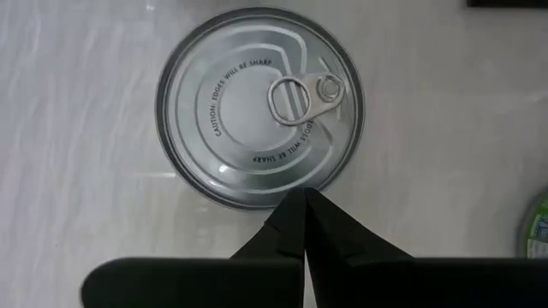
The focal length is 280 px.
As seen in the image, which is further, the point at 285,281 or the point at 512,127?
the point at 512,127

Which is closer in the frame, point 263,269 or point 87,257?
point 263,269

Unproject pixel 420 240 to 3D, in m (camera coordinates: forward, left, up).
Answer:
(0.149, -0.078, -0.045)

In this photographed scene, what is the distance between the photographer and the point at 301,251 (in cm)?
6.1

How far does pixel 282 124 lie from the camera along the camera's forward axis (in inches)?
5.54

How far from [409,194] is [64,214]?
18.4 centimetres

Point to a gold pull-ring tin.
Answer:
(258,103)

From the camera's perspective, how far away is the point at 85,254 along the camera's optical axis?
0.144m

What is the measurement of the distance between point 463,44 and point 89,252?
233mm

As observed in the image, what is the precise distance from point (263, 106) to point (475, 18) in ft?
0.428

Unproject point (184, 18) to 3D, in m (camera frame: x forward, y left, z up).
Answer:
(0.150, 0.050, 0.076)

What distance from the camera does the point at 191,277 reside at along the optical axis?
0.115 ft

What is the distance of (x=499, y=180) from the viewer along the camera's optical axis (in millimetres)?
151

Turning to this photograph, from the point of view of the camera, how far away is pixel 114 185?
146mm

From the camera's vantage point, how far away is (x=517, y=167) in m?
0.152

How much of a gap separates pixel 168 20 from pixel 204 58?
3.4 cm

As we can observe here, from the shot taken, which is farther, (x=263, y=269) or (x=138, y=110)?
(x=138, y=110)

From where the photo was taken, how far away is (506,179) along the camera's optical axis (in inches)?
5.95
